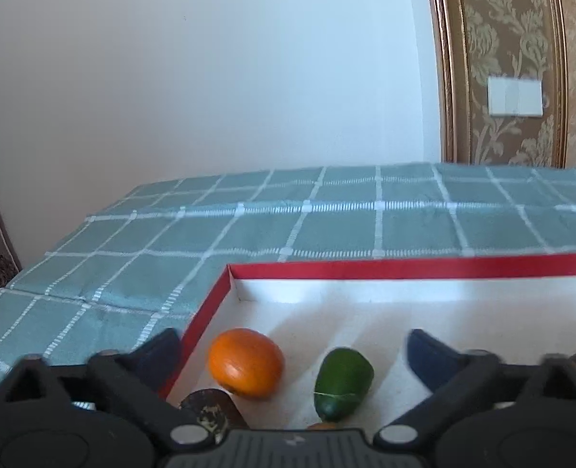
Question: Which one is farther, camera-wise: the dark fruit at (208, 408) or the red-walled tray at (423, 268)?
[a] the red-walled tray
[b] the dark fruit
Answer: [a] the red-walled tray

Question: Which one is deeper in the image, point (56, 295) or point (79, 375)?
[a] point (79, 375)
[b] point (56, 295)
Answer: [b] point (56, 295)

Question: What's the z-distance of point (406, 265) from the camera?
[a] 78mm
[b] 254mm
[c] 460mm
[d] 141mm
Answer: [b] 254mm

